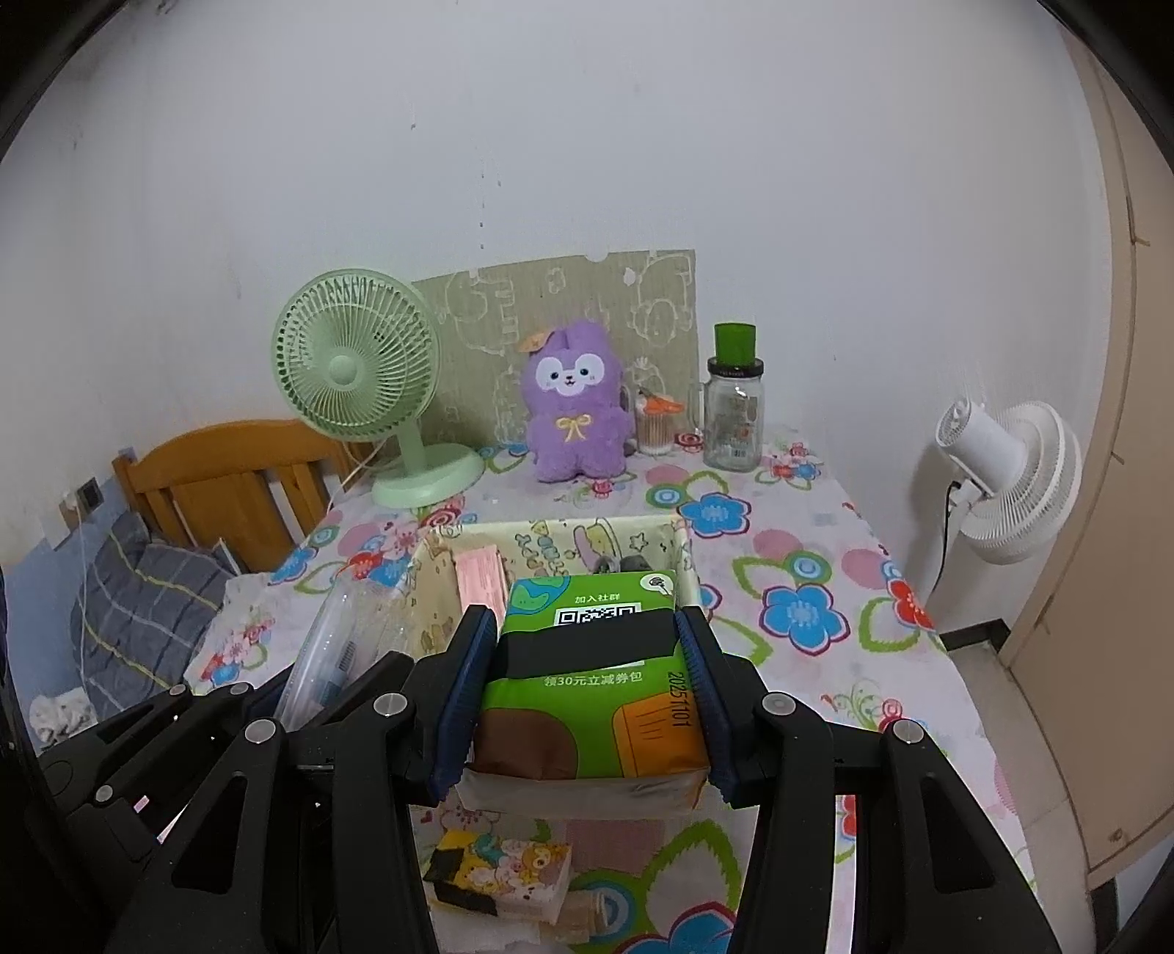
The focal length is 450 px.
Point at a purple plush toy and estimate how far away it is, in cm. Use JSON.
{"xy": [576, 411], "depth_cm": 56.9}
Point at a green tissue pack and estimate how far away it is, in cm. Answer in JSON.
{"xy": [587, 660], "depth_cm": 10.4}
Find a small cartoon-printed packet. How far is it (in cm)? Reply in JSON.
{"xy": [499, 872], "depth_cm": 17.2}
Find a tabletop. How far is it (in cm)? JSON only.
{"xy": [808, 514], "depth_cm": 47.2}
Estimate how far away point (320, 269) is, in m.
0.583
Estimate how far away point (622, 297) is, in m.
0.606
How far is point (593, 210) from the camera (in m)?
0.541
